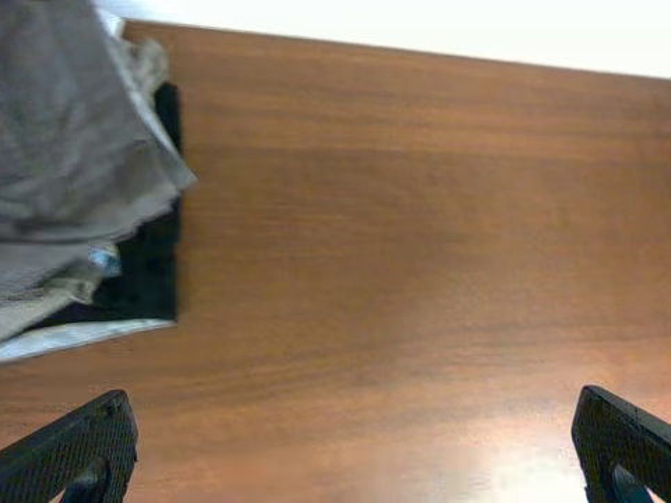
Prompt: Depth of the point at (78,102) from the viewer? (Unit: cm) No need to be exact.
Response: 41 centimeters.

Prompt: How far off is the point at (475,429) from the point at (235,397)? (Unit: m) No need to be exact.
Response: 0.27 meters.

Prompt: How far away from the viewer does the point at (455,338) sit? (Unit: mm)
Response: 531 millimeters.

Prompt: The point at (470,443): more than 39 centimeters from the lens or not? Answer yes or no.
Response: Yes.

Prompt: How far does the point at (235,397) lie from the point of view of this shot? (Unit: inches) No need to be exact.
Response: 18 inches.

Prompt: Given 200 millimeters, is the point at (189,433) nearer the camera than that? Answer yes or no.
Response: No.

